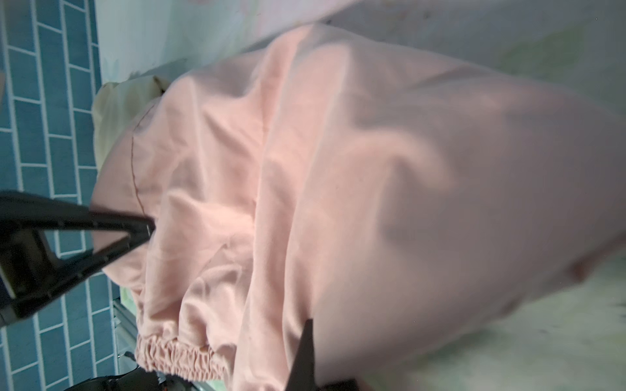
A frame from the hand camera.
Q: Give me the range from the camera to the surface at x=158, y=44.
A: Depth: 13.4 inches.
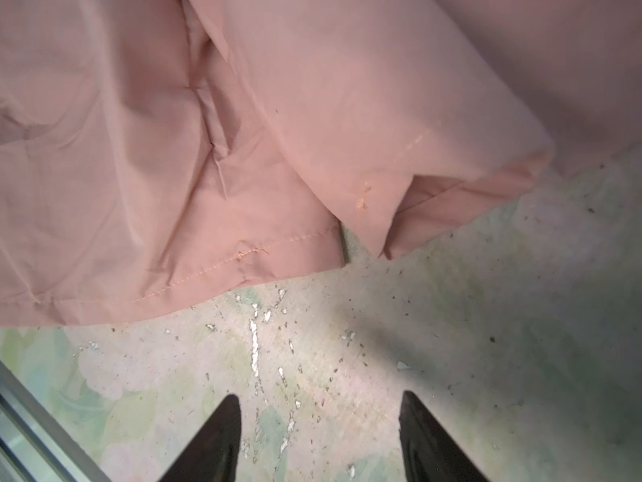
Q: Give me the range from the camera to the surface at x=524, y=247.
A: Depth: 5.2 inches.
